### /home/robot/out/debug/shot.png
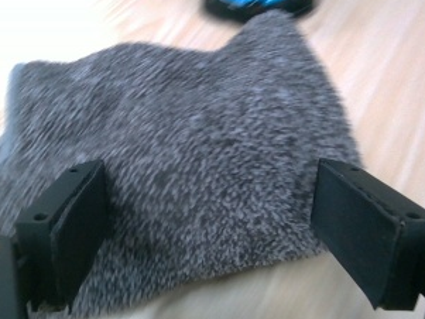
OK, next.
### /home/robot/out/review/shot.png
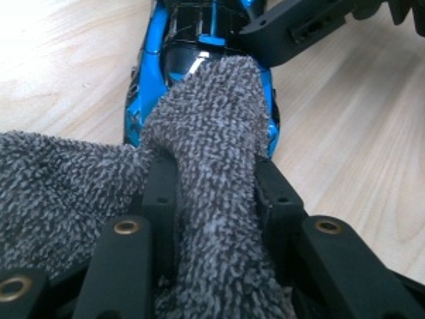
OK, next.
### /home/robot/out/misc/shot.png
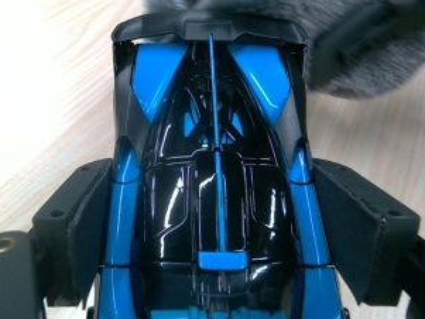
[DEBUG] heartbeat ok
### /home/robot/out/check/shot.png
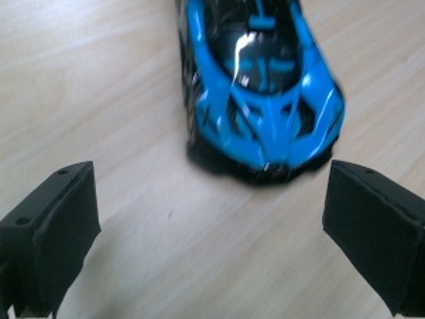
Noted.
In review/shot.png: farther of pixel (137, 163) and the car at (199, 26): The car at (199, 26)
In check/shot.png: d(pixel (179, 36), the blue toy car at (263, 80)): 6.1 centimeters
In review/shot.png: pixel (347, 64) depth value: 20.9 centimeters
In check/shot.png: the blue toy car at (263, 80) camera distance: 13.7 centimeters
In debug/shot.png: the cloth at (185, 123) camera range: 10.3 centimeters
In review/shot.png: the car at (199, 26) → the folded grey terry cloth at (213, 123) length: 6.7 centimeters
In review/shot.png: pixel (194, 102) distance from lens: 9.4 centimeters
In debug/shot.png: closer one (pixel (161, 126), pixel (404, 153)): Pixel (161, 126)
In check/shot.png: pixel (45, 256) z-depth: 6.2 centimeters
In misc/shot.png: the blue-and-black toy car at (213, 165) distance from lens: 8.7 centimeters
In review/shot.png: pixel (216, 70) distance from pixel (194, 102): 1.5 centimeters
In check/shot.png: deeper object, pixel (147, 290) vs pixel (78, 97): Pixel (78, 97)
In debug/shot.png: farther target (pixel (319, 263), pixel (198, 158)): Pixel (319, 263)
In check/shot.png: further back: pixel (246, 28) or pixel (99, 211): Pixel (246, 28)
